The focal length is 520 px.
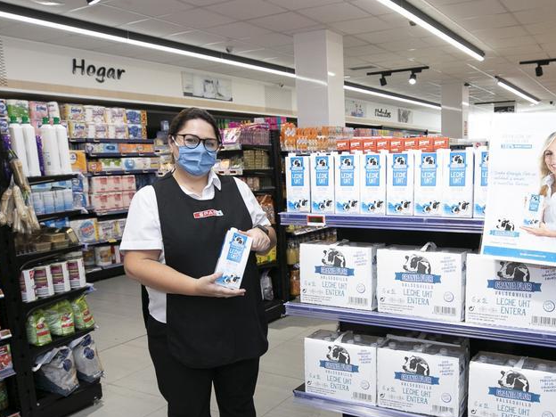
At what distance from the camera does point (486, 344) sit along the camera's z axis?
2.46m

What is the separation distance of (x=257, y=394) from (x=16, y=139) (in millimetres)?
2461

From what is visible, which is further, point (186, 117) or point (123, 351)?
point (123, 351)

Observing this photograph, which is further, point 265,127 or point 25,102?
point 25,102

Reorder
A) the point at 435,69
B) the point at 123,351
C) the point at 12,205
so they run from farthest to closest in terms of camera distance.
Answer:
the point at 435,69, the point at 123,351, the point at 12,205

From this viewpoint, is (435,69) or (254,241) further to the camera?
(435,69)

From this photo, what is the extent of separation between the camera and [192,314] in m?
2.41

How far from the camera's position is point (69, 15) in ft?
24.8

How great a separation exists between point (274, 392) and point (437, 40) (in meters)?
6.80

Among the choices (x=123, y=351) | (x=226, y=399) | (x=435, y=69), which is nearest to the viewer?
(x=226, y=399)

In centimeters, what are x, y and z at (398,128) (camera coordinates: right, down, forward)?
(460, -302, 1935)

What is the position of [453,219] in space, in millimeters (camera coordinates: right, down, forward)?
(746, 45, 2114)

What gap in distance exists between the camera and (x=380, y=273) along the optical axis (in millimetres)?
2289

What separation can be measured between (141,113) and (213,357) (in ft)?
25.4

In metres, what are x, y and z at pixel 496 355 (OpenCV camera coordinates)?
(0.97, 0.65, 2.15)

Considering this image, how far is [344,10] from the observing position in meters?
6.90

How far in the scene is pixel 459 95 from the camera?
44.9 feet

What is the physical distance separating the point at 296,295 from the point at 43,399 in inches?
122

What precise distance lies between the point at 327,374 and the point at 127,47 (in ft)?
25.6

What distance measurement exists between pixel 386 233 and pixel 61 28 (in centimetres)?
659

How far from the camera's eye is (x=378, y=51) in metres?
9.56

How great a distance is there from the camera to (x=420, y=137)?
2462 mm

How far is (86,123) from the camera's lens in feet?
28.6
